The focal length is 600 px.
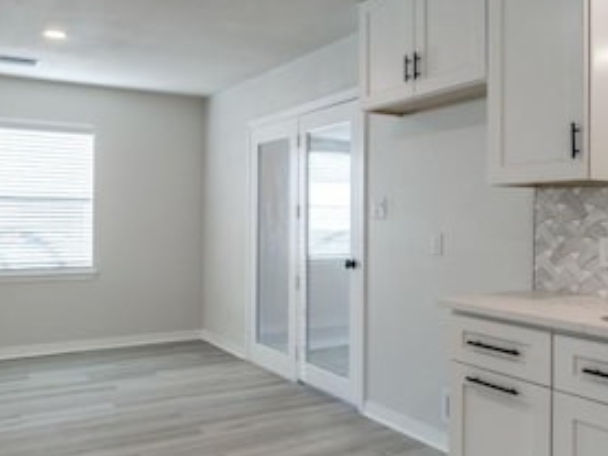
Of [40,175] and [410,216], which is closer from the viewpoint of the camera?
[410,216]

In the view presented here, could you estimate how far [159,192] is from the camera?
5841 millimetres

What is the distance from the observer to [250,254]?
5.26 m

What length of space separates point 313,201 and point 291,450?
1.89m

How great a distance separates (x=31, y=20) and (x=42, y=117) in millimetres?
1761

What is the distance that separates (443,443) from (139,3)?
9.78 ft

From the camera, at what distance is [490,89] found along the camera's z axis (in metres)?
2.59

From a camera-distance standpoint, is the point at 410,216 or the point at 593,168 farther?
the point at 410,216

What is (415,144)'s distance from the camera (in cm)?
351

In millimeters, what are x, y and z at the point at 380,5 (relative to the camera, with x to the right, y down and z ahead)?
(385, -1178, 3188)

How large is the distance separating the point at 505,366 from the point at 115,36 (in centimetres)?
319

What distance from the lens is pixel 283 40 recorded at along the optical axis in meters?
4.12

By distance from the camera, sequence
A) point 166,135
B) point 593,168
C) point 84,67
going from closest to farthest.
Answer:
point 593,168
point 84,67
point 166,135

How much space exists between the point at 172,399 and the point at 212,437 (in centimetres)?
75

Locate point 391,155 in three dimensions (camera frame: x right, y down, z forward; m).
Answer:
(0.51, -0.45, 3.70)

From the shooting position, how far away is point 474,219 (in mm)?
3147

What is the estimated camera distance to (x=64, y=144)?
17.6ft

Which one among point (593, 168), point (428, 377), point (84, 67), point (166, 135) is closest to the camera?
point (593, 168)

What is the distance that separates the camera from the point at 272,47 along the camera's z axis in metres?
4.27

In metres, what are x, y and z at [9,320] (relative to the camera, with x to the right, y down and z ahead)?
(-2.60, 0.81, 5.09)

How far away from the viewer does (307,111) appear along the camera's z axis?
14.8 ft

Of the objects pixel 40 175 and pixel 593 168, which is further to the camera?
pixel 40 175

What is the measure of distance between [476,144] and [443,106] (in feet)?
1.06
